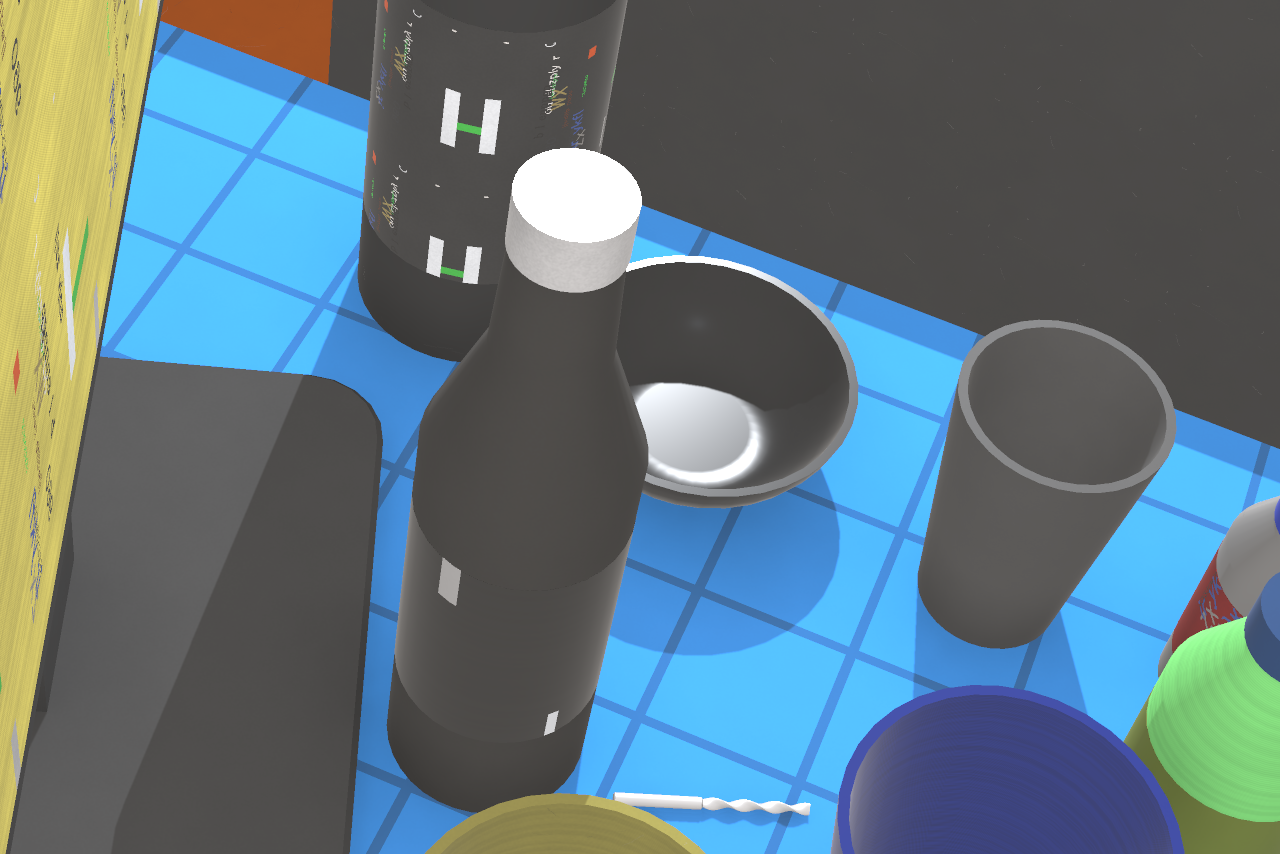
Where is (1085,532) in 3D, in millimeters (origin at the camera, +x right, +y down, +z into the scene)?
(132, 31, 723)

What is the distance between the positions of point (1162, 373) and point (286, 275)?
0.606 metres

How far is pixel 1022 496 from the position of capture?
711 millimetres

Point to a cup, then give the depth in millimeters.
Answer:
(1019, 517), 719 millimeters

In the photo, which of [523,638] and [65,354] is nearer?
[65,354]

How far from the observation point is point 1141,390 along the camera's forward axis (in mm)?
739

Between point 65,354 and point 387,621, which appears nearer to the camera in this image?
point 65,354

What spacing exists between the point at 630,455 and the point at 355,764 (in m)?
0.155

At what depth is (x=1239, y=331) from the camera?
1254mm

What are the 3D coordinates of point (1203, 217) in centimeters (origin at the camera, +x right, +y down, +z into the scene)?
(28.0, -10.4, 121.0)

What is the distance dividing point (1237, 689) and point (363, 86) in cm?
83.6

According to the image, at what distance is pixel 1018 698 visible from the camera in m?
0.642

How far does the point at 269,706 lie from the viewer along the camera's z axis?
2.361 feet

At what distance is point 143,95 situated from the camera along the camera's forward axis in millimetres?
737

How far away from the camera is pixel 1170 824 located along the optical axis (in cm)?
62.4

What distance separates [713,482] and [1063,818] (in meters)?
0.190

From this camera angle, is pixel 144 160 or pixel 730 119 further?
pixel 730 119

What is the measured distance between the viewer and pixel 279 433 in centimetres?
78.4
